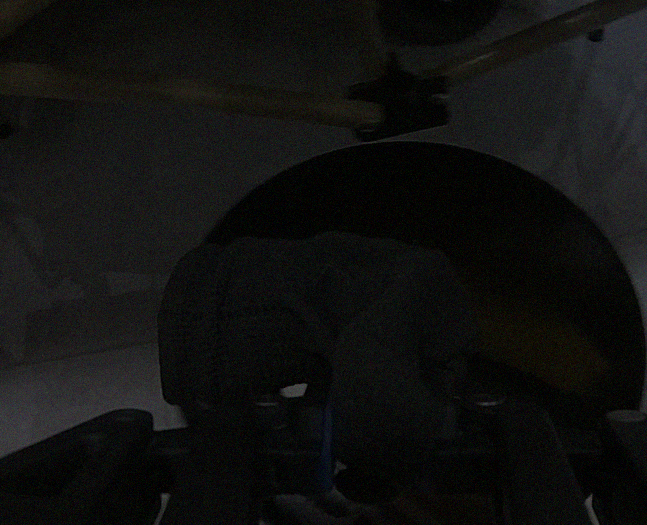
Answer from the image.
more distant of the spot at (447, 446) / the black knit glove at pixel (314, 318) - the black knit glove at pixel (314, 318)
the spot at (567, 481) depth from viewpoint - 75 millimeters
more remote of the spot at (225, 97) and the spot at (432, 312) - the spot at (225, 97)
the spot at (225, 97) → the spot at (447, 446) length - 210 millimeters
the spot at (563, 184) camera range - 664 millimeters
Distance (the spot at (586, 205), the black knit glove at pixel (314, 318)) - 578 millimeters
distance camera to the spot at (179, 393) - 156 millimeters
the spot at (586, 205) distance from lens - 648 millimeters
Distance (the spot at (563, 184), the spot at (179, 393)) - 598 millimeters
